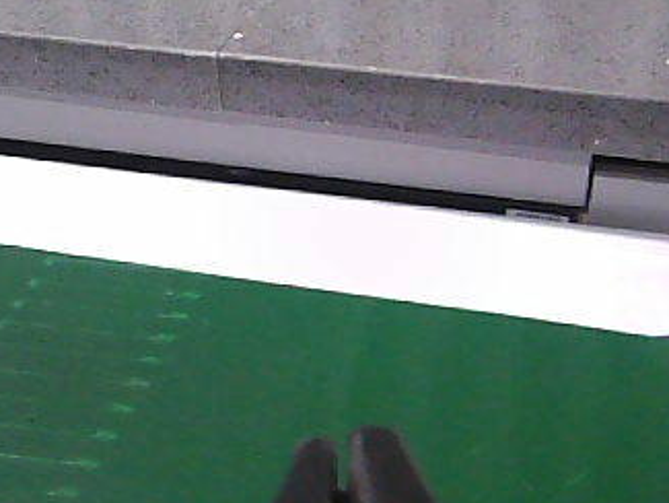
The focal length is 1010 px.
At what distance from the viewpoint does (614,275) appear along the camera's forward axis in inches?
22.49

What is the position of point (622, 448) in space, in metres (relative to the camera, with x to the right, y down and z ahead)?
(0.106, 0.072, 0.376)

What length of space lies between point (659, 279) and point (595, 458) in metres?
0.22

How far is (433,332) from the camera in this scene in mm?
429

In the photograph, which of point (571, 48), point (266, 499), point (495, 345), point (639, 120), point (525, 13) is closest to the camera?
point (266, 499)

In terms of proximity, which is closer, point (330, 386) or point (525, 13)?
point (330, 386)

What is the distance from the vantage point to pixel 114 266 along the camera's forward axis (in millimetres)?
471

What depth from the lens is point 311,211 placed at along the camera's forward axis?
24.78 inches

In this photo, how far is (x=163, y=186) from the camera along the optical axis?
65.4 cm

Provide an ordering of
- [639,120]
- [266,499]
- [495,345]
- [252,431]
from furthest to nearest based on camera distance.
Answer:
[639,120] > [495,345] > [252,431] > [266,499]

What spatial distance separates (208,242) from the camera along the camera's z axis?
605 millimetres

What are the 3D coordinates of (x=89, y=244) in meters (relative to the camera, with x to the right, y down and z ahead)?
(-0.147, -0.004, 0.609)

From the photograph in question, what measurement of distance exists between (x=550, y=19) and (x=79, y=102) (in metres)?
0.30

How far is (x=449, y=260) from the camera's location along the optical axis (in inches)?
23.05

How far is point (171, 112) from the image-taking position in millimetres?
636

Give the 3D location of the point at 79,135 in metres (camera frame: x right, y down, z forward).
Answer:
(-0.167, -0.076, 0.664)

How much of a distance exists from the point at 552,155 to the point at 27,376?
33.2 cm

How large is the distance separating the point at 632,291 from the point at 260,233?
218 millimetres

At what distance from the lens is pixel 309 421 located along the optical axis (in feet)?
1.28

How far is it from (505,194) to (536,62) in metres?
0.08

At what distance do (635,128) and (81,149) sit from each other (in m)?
0.35

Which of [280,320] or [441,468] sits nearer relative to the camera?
[441,468]

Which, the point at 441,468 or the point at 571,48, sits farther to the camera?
the point at 571,48
